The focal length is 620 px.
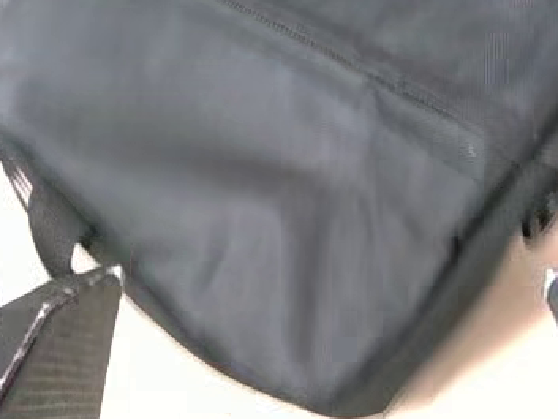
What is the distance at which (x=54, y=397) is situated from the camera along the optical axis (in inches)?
2.86

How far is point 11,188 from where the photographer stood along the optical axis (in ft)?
1.01

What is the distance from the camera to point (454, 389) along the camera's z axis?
0.712 ft

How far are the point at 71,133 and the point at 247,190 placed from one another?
9.6 cm

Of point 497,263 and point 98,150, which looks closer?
point 497,263

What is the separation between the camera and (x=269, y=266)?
0.20m

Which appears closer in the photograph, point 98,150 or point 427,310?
point 427,310

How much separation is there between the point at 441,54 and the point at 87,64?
14.9cm

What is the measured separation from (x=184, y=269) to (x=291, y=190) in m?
0.06

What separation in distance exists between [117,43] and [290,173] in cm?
10.2

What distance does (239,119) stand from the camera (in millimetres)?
216

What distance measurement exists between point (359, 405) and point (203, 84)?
0.12 meters

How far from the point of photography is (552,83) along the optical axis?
0.570 ft

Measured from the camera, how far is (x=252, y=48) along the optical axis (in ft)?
0.71

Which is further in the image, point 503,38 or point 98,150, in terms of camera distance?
point 98,150

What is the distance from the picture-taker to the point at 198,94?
22.6 cm

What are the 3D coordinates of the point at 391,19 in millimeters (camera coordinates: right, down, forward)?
(36, -60, 200)

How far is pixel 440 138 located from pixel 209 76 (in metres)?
0.09

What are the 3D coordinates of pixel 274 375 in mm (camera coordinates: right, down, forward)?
(-1, 54, 199)

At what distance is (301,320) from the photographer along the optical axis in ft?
0.64

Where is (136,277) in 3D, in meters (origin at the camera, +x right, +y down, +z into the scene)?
(-0.056, 0.027, 0.243)
